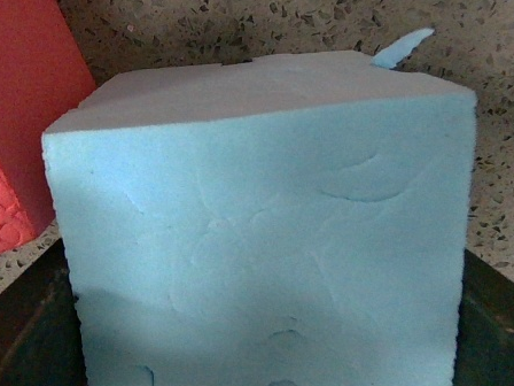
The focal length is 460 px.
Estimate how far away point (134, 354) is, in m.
0.07
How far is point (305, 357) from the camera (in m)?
0.07
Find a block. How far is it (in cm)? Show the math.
Pixel: (263, 214)
Opposite edges: (60, 227), (466, 227)
Apparent size = 466 - 60 = 406 px
Physical size ~ 6.1 cm
Depth = focal length * physical size / apparent size = 460 * 6.1 / 406 = 6.9 cm
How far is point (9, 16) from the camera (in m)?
0.09
